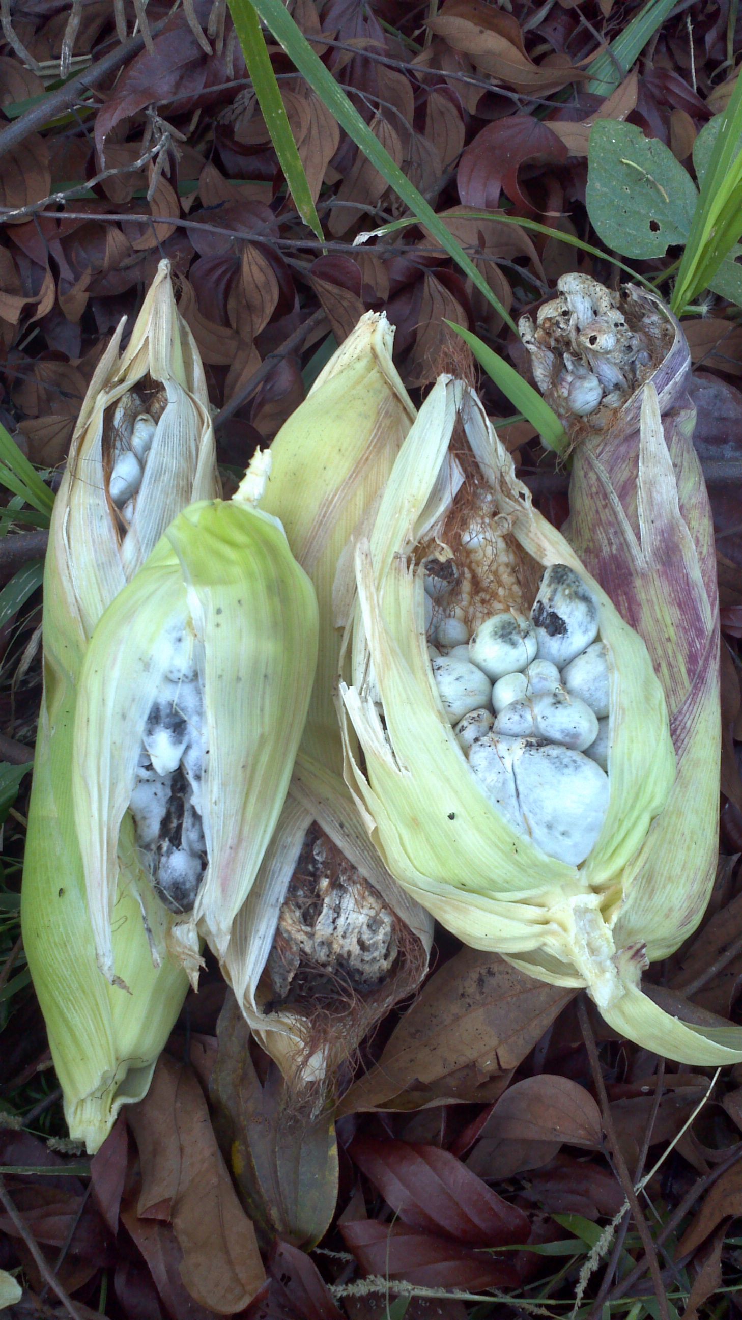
Distance from camera: which is greater, the green grass blade at pixel (523, 224) or the cluster of white galls at pixel (531, 709)?
Answer:
The green grass blade is the more distant one.
length the corn cob at pixel (74, 605) please
A rough figure will do.
Answer:
It measures roughly 265 mm.
How broad is the dried brown leaf at pixel (274, 1142)? A rough figure will do.
Answer:
Looks like 35 mm.
how far apart the dried brown leaf at pixel (274, 1142) and the corn cob at pixel (74, 605)
A rough figure will do.
Answer:
Estimated: 181 mm.
distance the broad green leaf at pixel (636, 192) and the green grass blade at pixel (523, 224)
A rough figure will do.
Answer:
Estimated: 48 mm.
To pick up the broad green leaf at pixel (636, 192), how wide is it across? A rough figure will do.
Answer:
37 mm, roughly.
